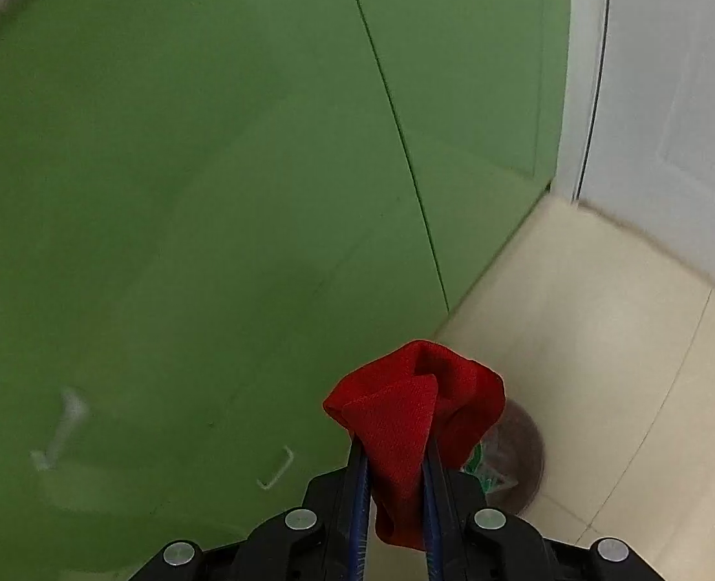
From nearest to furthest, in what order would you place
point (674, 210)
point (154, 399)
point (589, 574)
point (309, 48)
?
1. point (589, 574)
2. point (309, 48)
3. point (154, 399)
4. point (674, 210)

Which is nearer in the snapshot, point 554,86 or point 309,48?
point 309,48

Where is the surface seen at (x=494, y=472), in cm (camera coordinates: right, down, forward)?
(22.6, 29.8, 58.0)

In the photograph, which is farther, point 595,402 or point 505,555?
point 595,402

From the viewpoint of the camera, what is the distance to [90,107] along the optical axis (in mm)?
150

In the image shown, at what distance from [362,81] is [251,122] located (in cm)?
10.0

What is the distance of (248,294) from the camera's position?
1.044ft

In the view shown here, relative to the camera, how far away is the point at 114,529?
0.977 ft

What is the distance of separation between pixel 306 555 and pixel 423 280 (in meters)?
0.517

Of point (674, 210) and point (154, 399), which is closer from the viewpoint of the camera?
point (154, 399)

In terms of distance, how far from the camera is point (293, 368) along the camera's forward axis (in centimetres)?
42.7

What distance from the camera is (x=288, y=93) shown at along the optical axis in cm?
24.2

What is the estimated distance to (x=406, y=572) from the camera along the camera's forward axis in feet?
1.921

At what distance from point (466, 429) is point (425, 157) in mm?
343

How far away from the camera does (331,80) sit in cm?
25.9

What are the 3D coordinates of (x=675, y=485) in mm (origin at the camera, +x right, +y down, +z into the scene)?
(592, 345, 495)

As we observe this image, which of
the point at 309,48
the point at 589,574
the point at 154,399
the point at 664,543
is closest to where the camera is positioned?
the point at 589,574

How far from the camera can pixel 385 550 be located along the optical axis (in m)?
0.614

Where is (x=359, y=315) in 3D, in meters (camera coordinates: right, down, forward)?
(0.003, 0.030, 0.479)

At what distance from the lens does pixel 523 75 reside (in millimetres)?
454

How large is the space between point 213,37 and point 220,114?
0.050m

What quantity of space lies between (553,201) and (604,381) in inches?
16.91

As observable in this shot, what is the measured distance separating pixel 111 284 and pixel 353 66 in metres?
0.223
